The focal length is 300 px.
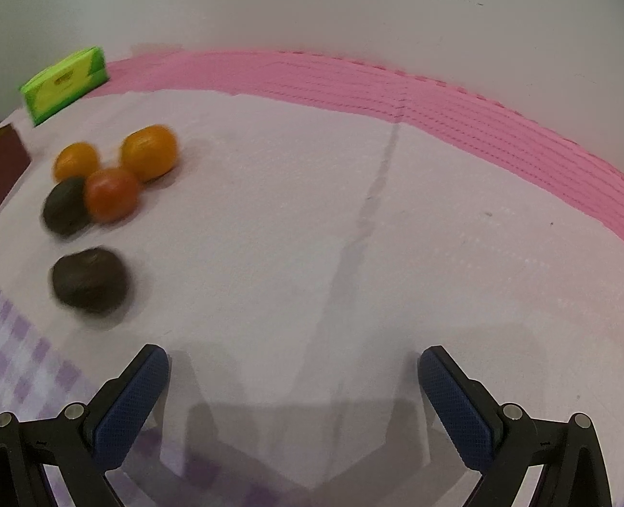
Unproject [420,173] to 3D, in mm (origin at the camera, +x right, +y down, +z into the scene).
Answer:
(71, -53, 182)

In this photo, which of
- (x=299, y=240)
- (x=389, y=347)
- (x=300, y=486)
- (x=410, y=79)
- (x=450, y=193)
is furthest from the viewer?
(x=410, y=79)

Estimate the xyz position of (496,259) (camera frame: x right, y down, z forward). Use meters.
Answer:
(0.105, 0.003, 0.146)

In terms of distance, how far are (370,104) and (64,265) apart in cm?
25.2

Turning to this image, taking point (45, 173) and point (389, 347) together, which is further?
point (45, 173)

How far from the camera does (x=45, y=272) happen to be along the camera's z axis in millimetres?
122

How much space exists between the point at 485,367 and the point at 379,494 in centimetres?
7.2

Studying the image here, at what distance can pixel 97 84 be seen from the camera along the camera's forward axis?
29.2 centimetres

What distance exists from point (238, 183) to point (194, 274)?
6.4 centimetres

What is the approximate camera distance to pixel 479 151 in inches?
8.28

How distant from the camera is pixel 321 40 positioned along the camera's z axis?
29.9 centimetres

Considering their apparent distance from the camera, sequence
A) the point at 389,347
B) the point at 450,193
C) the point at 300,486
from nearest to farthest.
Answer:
the point at 300,486
the point at 389,347
the point at 450,193

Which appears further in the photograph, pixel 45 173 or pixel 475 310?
pixel 45 173

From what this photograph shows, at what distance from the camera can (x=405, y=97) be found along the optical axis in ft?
0.822

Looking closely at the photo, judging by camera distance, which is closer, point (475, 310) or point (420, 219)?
point (475, 310)

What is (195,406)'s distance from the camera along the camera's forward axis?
0.096 metres

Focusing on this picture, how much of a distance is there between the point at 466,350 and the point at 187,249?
0.141 metres

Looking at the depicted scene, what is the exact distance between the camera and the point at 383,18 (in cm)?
25.6

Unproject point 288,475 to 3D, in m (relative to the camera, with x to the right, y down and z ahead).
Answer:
(-0.007, 0.079, 0.084)

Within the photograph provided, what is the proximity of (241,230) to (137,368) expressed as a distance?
86 millimetres

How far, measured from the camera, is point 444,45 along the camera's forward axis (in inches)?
10.13

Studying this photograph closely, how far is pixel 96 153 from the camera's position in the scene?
6.24 inches

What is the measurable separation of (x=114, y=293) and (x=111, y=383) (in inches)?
2.01
